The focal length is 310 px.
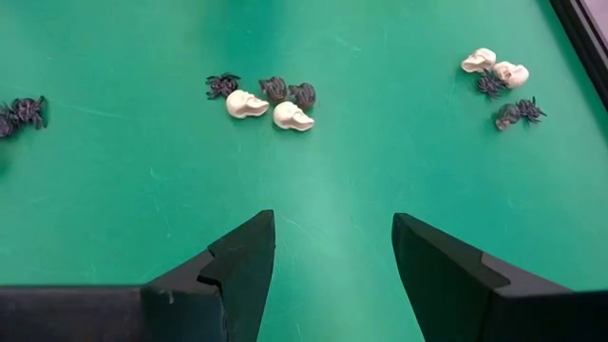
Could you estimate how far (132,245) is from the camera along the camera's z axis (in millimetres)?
218

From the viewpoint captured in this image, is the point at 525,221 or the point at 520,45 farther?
the point at 520,45

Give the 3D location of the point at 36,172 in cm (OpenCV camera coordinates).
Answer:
(-20.4, 0.0, 22.8)

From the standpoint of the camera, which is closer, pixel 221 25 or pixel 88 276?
pixel 88 276

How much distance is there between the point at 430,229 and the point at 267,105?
201mm

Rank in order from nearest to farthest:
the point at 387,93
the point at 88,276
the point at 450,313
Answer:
the point at 450,313 → the point at 88,276 → the point at 387,93

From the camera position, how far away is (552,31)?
35.6cm

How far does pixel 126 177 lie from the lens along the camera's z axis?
9.28 inches

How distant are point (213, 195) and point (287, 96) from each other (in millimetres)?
109

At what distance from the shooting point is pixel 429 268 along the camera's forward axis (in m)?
0.08

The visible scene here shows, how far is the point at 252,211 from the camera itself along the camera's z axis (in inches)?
9.39

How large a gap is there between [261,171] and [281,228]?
0.05 m

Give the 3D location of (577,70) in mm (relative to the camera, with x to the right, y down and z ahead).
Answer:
(299, -113, 340)

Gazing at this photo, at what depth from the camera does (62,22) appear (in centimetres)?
27.5

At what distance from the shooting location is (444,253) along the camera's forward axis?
2.84 inches

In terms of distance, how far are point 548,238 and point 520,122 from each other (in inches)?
4.58

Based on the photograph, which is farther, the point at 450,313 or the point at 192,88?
the point at 192,88

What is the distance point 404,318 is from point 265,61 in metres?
0.25

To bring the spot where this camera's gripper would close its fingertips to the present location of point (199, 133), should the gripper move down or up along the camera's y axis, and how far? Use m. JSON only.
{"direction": "up", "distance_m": 0.051}

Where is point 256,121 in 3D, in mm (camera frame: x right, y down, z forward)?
(-45, -44, 267)

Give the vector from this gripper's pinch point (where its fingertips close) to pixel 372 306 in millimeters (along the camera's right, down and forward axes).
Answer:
(36, 78, 112)

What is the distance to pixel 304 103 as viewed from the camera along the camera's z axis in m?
0.27

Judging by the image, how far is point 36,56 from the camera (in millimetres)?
260

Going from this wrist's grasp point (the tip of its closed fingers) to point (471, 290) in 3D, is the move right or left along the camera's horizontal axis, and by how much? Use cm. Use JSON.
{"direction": "right", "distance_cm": 2.3}

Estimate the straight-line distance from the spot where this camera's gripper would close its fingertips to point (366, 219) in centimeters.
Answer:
14.3

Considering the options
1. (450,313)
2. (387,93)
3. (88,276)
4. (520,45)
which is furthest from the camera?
(520,45)

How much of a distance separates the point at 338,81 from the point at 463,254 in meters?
0.25
